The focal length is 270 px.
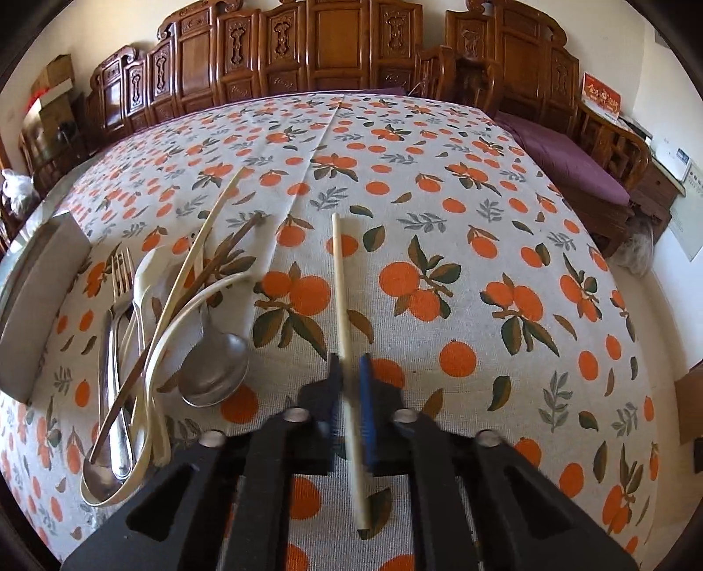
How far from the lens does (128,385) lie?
0.10m

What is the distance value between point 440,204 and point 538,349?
0.14m

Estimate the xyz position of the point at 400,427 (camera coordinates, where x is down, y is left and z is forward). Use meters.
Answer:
(0.039, -0.015, 0.074)

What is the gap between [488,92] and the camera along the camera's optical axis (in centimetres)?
46.1

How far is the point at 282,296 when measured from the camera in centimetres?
15.6

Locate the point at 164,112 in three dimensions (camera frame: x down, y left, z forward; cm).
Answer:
(-98.4, 99.2, 93.6)

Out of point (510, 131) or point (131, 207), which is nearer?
point (131, 207)

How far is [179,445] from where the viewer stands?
0.10 meters

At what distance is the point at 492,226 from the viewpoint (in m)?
0.19

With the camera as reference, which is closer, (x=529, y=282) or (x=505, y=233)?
(x=529, y=282)

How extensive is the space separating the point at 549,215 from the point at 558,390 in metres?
0.18

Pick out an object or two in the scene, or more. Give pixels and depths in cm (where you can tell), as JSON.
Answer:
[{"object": "pale chopstick", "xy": [345, 334], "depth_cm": 13.6}, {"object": "tray", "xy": [40, 286]}, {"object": "purple cushion", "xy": [571, 163]}]

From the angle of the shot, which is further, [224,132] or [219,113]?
[219,113]

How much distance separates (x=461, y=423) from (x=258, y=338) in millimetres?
113

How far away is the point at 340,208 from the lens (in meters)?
0.20

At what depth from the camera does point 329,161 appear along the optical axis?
0.25 m

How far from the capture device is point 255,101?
0.47 metres

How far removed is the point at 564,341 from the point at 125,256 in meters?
0.35
